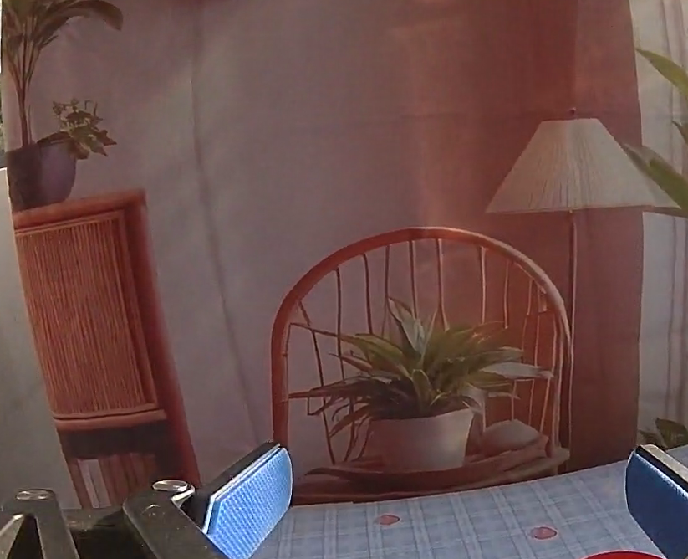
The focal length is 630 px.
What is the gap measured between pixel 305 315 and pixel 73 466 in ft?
1.364

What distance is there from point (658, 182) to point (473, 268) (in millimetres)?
289

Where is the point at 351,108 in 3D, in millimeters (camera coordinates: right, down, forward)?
(5, -209, 747)

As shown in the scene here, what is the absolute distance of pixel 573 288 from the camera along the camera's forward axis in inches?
31.50

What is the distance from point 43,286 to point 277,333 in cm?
32.9

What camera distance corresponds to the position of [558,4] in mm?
722

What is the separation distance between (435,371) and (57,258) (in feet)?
1.727

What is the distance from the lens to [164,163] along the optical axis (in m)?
0.752

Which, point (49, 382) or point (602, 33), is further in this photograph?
point (49, 382)

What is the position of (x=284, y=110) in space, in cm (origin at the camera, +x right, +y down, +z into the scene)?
(-7.7, -20.6, 74.6)

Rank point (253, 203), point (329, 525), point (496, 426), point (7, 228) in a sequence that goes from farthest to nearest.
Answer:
1. point (7, 228)
2. point (496, 426)
3. point (253, 203)
4. point (329, 525)

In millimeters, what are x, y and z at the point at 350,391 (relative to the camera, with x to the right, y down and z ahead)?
(7, 147, 818)

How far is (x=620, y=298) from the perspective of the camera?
0.806 metres

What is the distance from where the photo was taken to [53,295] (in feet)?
2.543

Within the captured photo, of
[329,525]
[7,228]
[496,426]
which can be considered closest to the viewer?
[329,525]

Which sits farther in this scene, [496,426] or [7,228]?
[7,228]

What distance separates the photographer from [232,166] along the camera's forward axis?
757mm

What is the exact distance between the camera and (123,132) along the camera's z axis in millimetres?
742

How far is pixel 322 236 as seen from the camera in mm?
776

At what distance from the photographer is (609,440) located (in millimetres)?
858

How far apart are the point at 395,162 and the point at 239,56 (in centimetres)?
23.7

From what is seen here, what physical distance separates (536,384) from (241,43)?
0.599 m

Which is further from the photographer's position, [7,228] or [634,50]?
[7,228]
